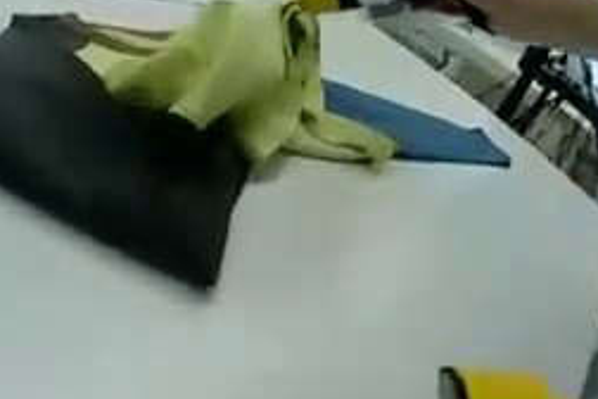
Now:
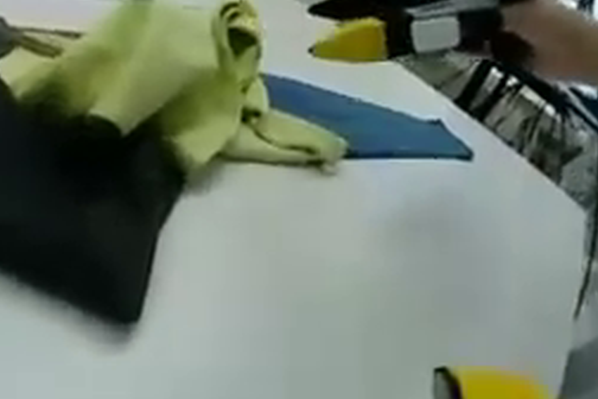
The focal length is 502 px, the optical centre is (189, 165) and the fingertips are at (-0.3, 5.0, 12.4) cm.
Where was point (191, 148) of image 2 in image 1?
[257, 142]
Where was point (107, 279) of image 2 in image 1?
[190, 253]
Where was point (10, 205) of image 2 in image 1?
[105, 186]
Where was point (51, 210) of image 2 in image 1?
[139, 191]
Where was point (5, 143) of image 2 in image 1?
[100, 130]
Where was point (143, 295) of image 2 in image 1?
[219, 270]
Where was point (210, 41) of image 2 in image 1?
[278, 47]
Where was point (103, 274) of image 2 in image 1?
[187, 248]
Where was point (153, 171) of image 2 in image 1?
[227, 161]
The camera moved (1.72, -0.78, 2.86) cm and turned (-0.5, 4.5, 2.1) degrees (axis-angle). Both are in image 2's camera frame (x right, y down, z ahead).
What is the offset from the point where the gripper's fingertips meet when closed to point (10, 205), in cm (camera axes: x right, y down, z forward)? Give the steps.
Same point in image 1: (105, 186)
Lens distortion: too large to triangulate
Estimated depth ~ 19.2 cm
Right of the camera ~ -7.2 cm
Down from the camera ~ 1.6 cm
Offset = (right, down, depth) - fingertips = (-7.2, 1.6, 19.2) - (-0.3, 5.0, 12.4) = (-6.9, -3.4, 6.8) cm
Would closing now pinch that exact spot? no
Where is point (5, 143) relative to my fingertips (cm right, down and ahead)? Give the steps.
Same point in image 1: (100, 130)
Lens distortion: too large to triangulate
Estimated depth ~ 20.7 cm
Right of the camera ~ -8.0 cm
Down from the camera ~ -1.0 cm
Offset = (right, down, depth) - fingertips = (-8.0, -1.0, 20.7) - (-0.3, 5.0, 12.4) = (-7.7, -6.0, 8.3) cm
Would closing now pinch that exact spot? no
